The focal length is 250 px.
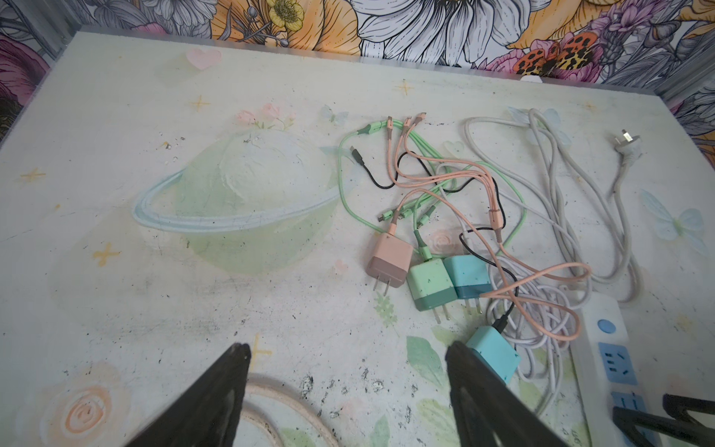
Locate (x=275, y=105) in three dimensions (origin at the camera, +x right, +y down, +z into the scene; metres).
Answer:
(-0.111, -0.156, 0.382)

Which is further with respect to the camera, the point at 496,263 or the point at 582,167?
the point at 582,167

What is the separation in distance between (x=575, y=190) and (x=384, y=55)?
0.396m

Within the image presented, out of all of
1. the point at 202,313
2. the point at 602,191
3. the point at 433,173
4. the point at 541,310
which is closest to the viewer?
the point at 202,313

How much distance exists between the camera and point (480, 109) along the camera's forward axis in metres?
0.443

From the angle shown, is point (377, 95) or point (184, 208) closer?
point (184, 208)

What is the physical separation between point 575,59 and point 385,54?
0.393 m

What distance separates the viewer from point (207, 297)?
26.0 cm

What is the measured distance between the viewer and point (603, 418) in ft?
0.816

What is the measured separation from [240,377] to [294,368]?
178 mm

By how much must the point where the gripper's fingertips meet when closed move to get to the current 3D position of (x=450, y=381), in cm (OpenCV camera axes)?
(3.9, 0.8, 0.1)

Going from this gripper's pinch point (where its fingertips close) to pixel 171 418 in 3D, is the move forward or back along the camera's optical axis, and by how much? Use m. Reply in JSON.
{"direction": "back", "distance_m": 0.032}

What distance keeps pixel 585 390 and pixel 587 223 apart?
0.216 meters

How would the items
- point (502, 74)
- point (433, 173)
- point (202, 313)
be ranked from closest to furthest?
1. point (202, 313)
2. point (433, 173)
3. point (502, 74)

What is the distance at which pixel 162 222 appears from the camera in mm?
286

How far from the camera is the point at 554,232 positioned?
35.6 centimetres

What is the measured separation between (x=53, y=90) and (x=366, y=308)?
496 millimetres

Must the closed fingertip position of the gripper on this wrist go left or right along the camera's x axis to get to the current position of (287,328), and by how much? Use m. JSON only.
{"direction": "left", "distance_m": 0.062}

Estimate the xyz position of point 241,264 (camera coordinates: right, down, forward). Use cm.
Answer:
(-11.9, 5.1, 27.9)

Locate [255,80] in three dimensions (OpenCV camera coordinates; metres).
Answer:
(-0.148, -0.199, 0.398)

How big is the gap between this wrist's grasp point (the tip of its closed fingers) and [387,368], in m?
0.193

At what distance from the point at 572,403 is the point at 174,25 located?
2.460 ft

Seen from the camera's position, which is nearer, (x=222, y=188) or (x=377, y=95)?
(x=222, y=188)

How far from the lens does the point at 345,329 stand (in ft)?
0.874

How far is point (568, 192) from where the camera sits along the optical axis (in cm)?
39.1

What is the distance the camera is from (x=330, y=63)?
439mm

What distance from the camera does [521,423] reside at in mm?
61
